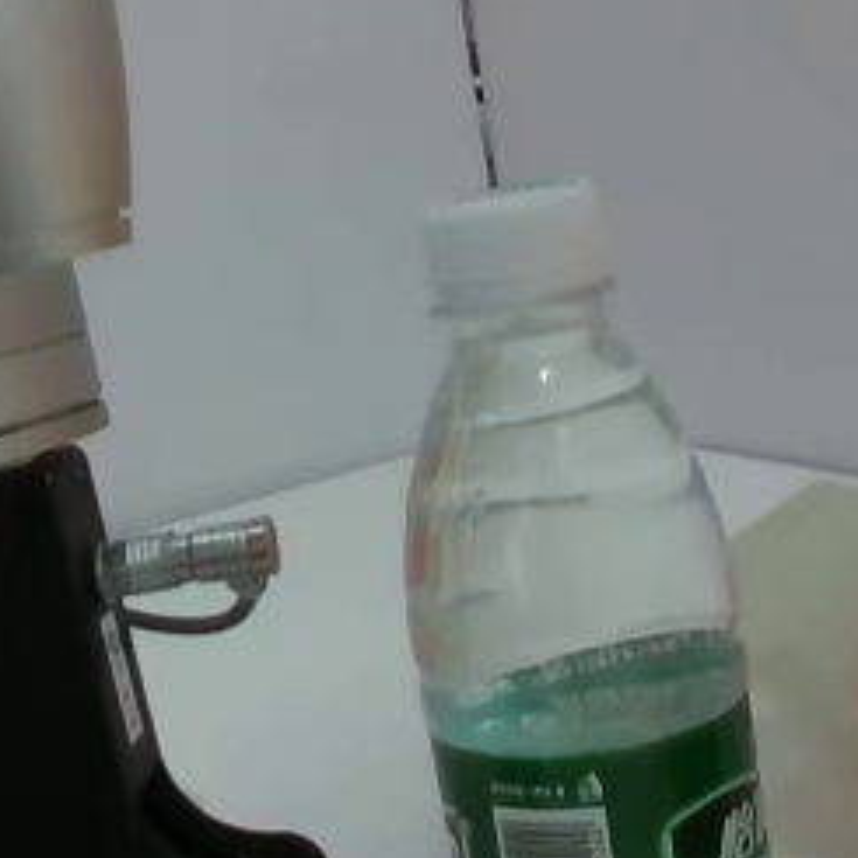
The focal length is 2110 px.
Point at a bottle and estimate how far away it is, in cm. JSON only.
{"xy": [576, 646], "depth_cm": 37.1}
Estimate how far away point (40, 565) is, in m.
0.301
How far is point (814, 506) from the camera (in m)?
0.585
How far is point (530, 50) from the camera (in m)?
0.942
